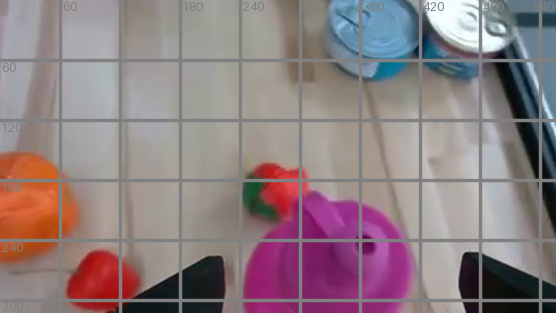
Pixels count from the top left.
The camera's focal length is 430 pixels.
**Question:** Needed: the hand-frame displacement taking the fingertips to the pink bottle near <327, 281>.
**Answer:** 0.005 meters left, then 0.015 meters down, then 0.024 meters forward

